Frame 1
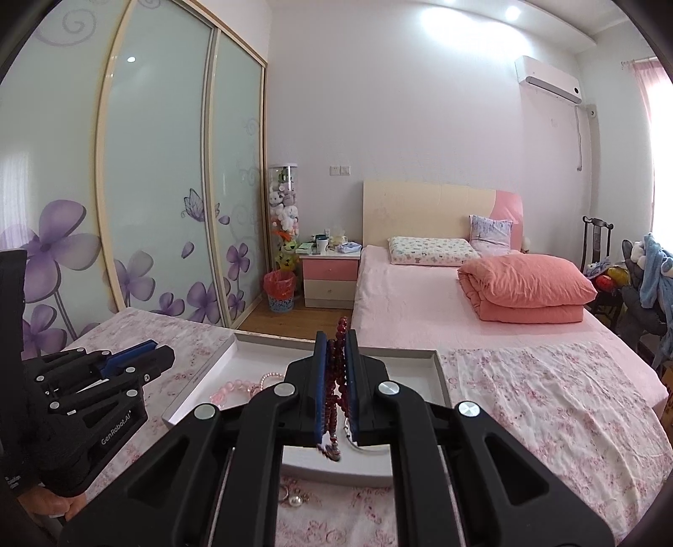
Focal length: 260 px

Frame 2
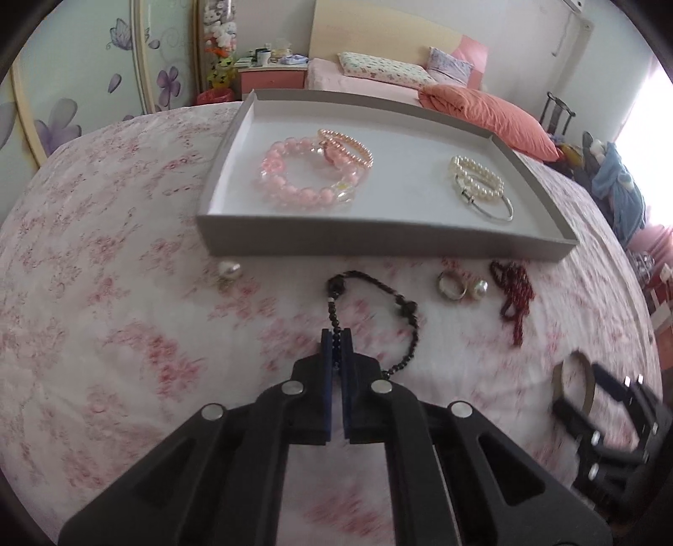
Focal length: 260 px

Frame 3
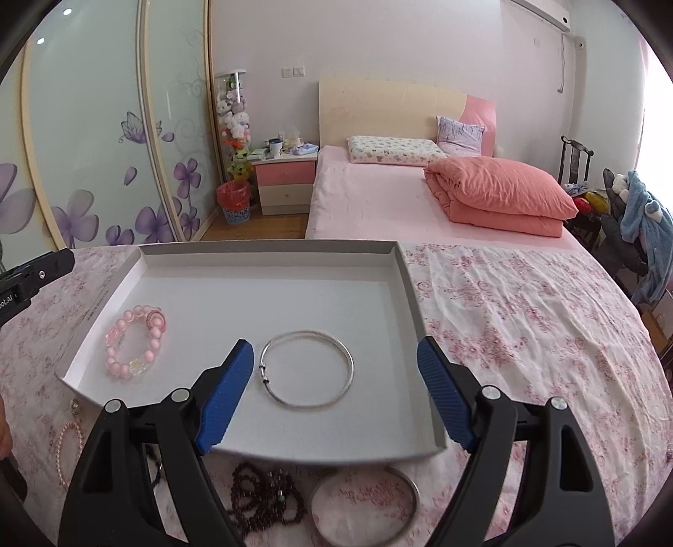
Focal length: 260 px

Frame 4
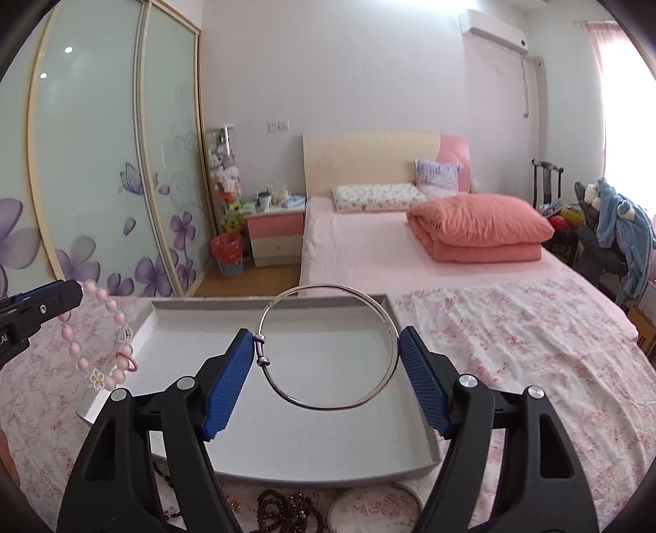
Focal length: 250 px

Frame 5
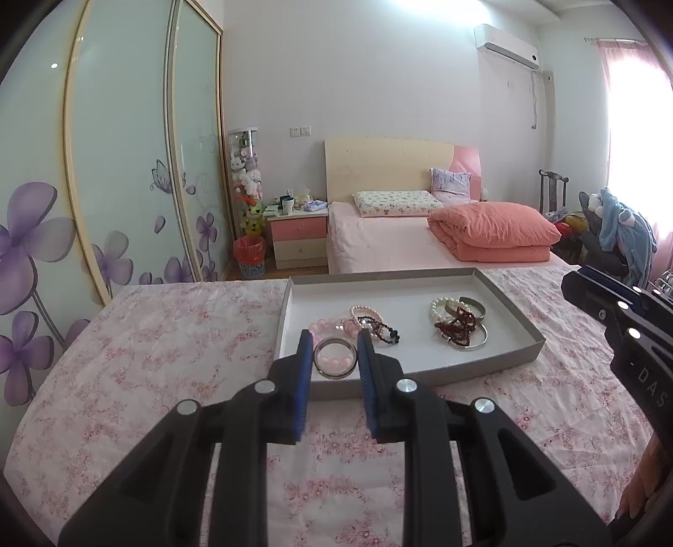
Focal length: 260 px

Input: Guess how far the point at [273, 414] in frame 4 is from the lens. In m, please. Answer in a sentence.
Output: In camera coordinates, the point at [273, 414] in frame 4 has a depth of 0.19 m.
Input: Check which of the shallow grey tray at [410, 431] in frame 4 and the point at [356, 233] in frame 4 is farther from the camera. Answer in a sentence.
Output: In terms of distance to the camera, between the shallow grey tray at [410, 431] in frame 4 and the point at [356, 233] in frame 4 the larger belongs to the point at [356, 233] in frame 4.
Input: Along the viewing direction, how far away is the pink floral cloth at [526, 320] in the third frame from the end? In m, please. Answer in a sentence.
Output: Measured from the camera, the pink floral cloth at [526, 320] in the third frame from the end is 0.22 m away.
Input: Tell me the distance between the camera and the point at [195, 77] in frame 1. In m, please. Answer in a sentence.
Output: The estimated depth of the point at [195, 77] in frame 1 from the camera is 1.04 m.
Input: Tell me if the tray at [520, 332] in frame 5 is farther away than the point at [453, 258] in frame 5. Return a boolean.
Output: false
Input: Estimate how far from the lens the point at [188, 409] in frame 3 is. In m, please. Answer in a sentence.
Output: Measured from the camera, the point at [188, 409] in frame 3 is 0.06 m away.
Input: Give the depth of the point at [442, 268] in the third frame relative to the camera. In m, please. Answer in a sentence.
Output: Measured from the camera, the point at [442, 268] in the third frame is 0.28 m away.
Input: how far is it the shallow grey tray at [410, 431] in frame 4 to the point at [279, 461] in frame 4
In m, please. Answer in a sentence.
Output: The vector from the shallow grey tray at [410, 431] in frame 4 to the point at [279, 461] in frame 4 has a length of 0.11 m.
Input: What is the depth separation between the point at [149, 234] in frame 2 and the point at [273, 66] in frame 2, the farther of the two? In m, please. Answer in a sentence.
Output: From the camera, the point at [273, 66] in frame 2 is more distant than the point at [149, 234] in frame 2 by 1.11 m.
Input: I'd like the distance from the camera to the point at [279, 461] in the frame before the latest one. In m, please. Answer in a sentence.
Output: From the lens, the point at [279, 461] in the frame before the latest one is about 0.15 m away.
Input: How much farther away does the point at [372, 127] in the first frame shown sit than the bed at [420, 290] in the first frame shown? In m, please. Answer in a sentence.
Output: How much farther the point at [372, 127] in the first frame shown is than the bed at [420, 290] in the first frame shown from the camera: 0.58 m.
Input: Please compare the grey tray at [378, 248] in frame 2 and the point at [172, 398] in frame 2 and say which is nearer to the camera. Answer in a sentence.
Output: The nearer to the camera, of the grey tray at [378, 248] in frame 2 and the point at [172, 398] in frame 2, is the point at [172, 398] in frame 2.
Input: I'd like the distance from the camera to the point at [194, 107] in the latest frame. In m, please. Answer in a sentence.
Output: Relative to the camera, the point at [194, 107] in the latest frame sits at a depth of 1.29 m.
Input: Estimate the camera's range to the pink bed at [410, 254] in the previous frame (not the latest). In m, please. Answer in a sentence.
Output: The pink bed at [410, 254] in the previous frame (not the latest) has a depth from the camera of 1.12 m.
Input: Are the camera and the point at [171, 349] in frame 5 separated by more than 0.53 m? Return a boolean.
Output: false
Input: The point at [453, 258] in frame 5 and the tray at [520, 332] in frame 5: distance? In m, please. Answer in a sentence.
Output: The direct distance between the point at [453, 258] in frame 5 and the tray at [520, 332] in frame 5 works out to 1.00 m.
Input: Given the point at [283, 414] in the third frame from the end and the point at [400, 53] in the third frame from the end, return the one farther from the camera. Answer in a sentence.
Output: Of the point at [283, 414] in the third frame from the end and the point at [400, 53] in the third frame from the end, the one with the larger depth is the point at [400, 53] in the third frame from the end.
